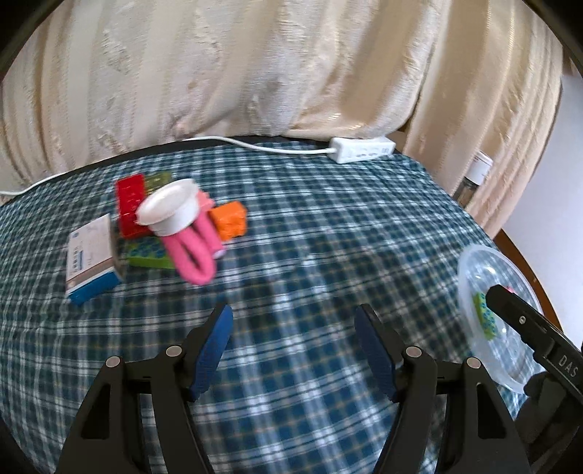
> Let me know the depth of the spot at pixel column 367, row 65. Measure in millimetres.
334 mm.
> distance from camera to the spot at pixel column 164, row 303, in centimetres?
16.9 cm.
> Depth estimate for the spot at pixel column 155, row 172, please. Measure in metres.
0.304 m.
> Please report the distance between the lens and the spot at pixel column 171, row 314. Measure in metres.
0.164 m.
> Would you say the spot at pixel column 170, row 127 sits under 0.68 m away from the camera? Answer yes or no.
Yes.
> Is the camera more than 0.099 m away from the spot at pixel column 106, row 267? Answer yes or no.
Yes.
